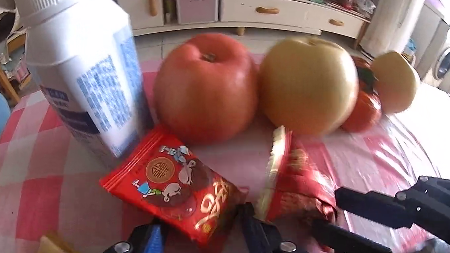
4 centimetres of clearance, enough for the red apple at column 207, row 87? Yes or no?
no
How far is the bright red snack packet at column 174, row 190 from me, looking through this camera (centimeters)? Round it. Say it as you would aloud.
eleven centimetres
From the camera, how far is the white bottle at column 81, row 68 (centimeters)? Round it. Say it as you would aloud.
seven centimetres
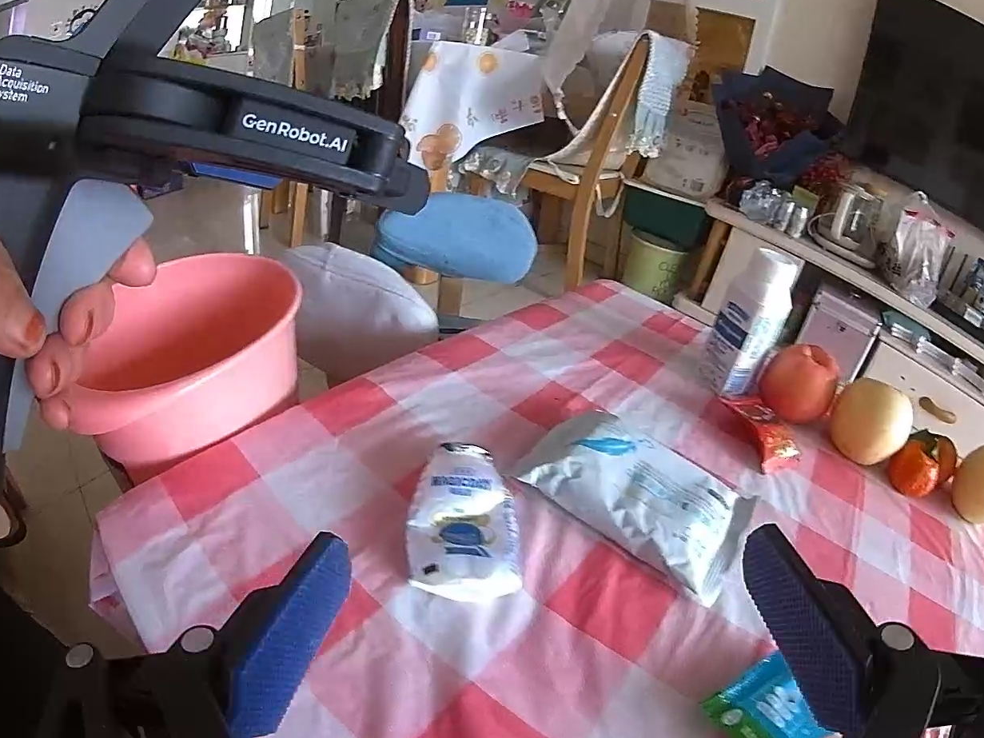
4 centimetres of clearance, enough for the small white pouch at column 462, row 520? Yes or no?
no
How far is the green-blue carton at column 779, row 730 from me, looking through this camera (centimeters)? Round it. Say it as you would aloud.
sixteen centimetres
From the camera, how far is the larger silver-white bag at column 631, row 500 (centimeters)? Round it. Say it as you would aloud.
twenty-eight centimetres
